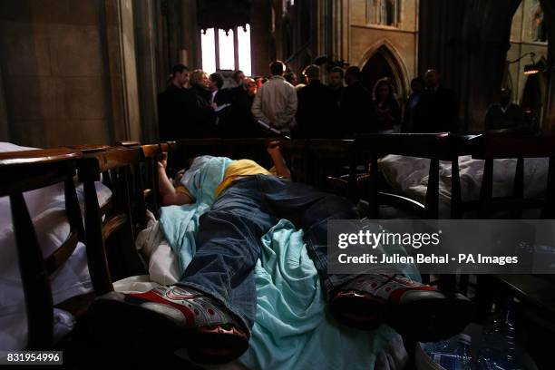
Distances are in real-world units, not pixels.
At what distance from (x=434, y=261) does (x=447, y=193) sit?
0.64 metres

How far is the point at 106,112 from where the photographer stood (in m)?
3.43

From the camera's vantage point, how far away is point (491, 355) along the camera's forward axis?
4.36 ft

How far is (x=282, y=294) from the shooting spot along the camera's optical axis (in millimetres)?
1360

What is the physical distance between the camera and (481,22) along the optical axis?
6.58 m

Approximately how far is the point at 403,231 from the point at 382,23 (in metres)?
13.9

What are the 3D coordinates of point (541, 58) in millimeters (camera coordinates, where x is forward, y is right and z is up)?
(13789, 10394, 4974)

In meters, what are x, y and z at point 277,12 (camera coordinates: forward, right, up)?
(19.12, 0.02, 9.42)

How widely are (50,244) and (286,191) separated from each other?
1381 millimetres

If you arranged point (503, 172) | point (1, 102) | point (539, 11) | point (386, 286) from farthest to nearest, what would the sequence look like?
1. point (539, 11)
2. point (1, 102)
3. point (503, 172)
4. point (386, 286)

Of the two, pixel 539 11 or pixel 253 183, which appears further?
pixel 539 11

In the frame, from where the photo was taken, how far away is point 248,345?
105 cm

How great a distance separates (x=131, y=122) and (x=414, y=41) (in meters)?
14.3

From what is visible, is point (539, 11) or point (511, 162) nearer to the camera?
point (511, 162)

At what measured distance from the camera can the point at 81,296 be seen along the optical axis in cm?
107

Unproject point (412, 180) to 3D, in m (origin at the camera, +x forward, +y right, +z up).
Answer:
(2.33, 0.89, 0.03)

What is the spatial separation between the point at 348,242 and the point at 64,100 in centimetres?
307

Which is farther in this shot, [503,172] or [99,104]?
[99,104]

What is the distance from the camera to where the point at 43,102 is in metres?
3.22

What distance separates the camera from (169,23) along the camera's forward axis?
8961 millimetres

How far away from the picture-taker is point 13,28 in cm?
309

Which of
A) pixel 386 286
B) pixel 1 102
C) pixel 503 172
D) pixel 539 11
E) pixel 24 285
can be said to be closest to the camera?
pixel 24 285

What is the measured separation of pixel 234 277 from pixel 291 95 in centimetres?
298
